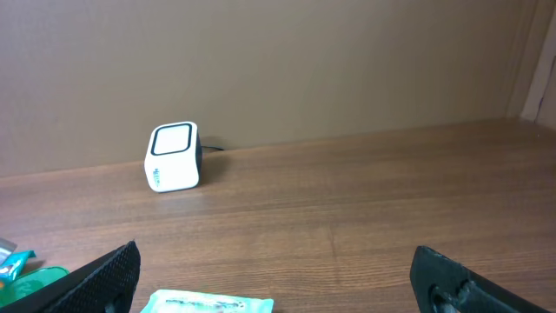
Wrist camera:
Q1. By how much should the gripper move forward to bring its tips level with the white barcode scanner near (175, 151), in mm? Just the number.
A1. 380

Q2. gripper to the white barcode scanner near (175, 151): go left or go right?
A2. left

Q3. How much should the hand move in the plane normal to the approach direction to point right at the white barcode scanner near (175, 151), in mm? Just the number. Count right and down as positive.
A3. -179, 128

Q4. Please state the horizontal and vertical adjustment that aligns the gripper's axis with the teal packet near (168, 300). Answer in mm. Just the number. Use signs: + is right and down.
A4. -103, 167

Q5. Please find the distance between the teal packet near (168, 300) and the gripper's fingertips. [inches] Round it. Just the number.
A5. 9

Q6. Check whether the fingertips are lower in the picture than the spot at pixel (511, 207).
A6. yes

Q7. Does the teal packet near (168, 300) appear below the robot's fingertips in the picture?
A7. yes

